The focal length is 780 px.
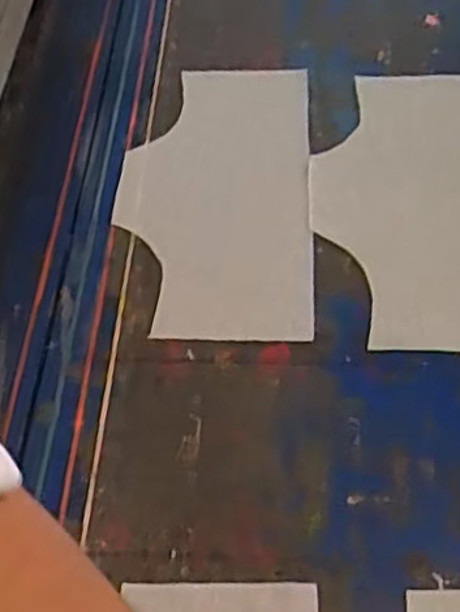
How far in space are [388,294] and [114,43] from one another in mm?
442

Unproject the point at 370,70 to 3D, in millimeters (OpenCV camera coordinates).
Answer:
(126, -208, 716)

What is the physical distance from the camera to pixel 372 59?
28.53 inches

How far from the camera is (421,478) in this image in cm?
46.1

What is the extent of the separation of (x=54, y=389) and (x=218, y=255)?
6.37 inches

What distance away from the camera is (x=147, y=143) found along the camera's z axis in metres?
0.673

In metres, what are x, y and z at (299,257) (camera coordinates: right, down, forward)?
(0.052, -0.036, 0.588)

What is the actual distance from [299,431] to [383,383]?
0.231 ft

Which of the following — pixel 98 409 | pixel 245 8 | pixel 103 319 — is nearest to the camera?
pixel 98 409

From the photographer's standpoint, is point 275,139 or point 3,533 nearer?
point 3,533

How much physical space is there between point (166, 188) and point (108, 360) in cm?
17.2

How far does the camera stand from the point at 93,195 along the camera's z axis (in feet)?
2.154

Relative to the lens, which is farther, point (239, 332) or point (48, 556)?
point (239, 332)

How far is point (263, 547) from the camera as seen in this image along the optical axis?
433 millimetres

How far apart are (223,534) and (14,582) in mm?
173

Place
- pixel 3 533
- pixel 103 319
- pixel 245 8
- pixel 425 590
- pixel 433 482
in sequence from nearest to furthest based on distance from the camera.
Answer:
pixel 3 533
pixel 425 590
pixel 433 482
pixel 103 319
pixel 245 8

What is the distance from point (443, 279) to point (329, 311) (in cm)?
8.6

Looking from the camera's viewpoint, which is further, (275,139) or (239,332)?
(275,139)

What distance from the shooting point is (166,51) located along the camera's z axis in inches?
30.97

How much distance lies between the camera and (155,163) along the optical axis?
26.11 inches

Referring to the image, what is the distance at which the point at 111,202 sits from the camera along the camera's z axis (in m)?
0.636

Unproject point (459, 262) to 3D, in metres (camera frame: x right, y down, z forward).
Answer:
(0.165, -0.031, 0.563)

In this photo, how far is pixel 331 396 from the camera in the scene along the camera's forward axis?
1.640 feet
